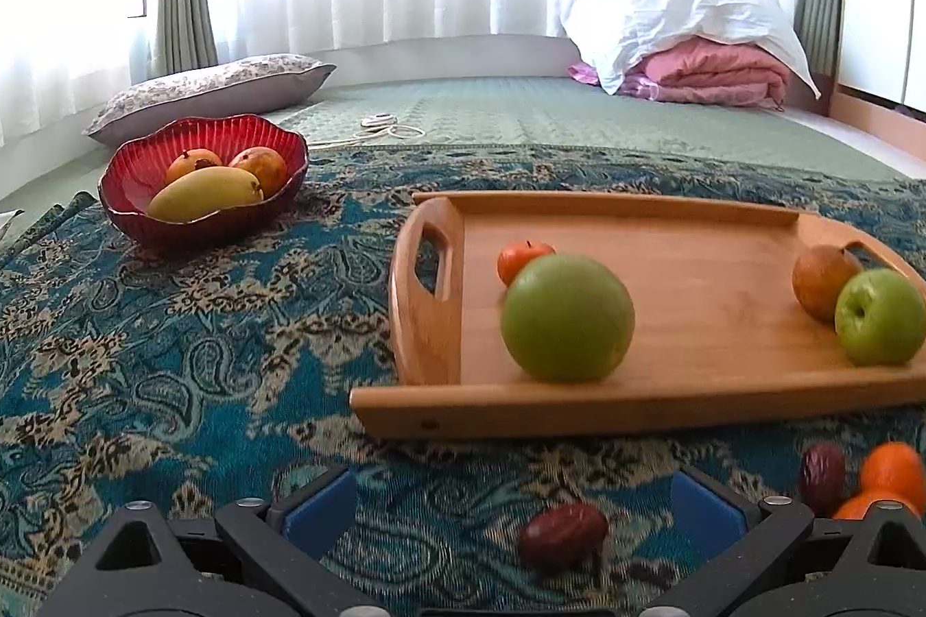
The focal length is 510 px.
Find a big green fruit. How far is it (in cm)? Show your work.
Location: (566, 319)
Edges: (499, 315), (633, 307)
Apparent span = √((633 − 499)² + (315 − 307)²) = 134 px
Real span ≈ 5.7 cm
Depth = focal length × real span ÷ apparent span = 510 × 5.7 ÷ 134 = 21.7 cm
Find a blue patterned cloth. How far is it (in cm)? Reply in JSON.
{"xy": [176, 361], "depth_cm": 25.2}
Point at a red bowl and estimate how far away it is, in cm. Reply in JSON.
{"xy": [135, 188], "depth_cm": 37.4}
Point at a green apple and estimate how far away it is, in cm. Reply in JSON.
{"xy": [880, 317], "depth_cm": 22.2}
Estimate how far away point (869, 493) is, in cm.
15.8
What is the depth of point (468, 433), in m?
0.208
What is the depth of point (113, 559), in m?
0.066
